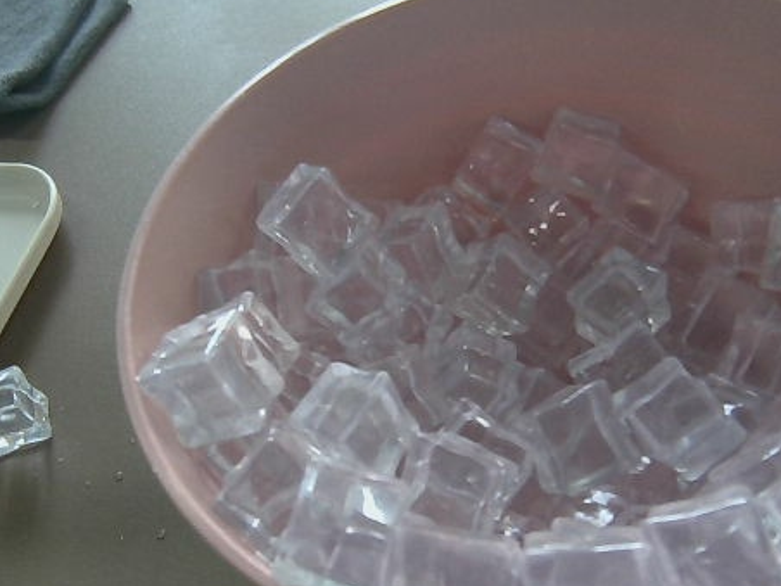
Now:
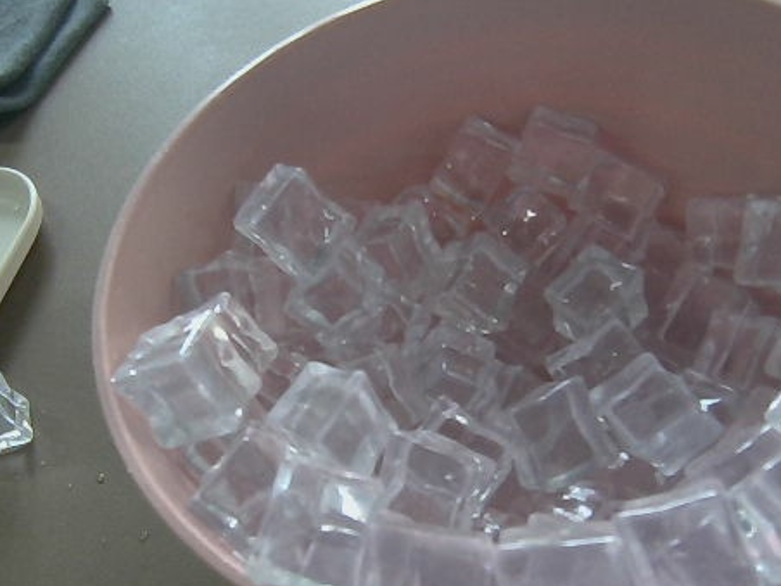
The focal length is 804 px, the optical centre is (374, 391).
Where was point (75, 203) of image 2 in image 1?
[94, 200]
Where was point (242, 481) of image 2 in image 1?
[265, 481]
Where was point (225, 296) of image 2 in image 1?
[248, 295]
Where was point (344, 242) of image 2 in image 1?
[367, 242]
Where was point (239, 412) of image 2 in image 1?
[262, 412]
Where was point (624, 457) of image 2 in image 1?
[646, 461]
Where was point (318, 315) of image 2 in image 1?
[340, 315]
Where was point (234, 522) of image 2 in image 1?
[256, 522]
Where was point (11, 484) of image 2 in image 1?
[29, 481]
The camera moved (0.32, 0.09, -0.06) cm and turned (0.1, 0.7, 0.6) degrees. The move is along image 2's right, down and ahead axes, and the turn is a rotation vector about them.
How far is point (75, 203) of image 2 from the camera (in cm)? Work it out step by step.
Match in image 1: (94, 200)
Lens distortion: small
With the camera's turn undone = (94, 200) rotated by (-0.1, -0.7, -0.6) degrees = (81, 204)
Shift in x = 81 - 75 = 6 px, too small to triangulate
Estimated depth: about 36.1 cm
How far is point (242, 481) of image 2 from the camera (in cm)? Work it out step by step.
Match in image 1: (265, 481)
Lens distortion: small
With the camera's turn undone = (265, 481) rotated by (-0.1, -0.7, -0.6) degrees = (256, 484)
Shift in x = 256 - 242 = 14 px
Pixels from centre = 256 - 374 = -118 px
Depth = (focal length * move right - pixels from centre * move ahead) / shift = (804 * 0.32 - (-118) * (-0.06)) / 14 = (257.28 - 7.08) / 14 = 250.2 / 14 = 17.9 cm
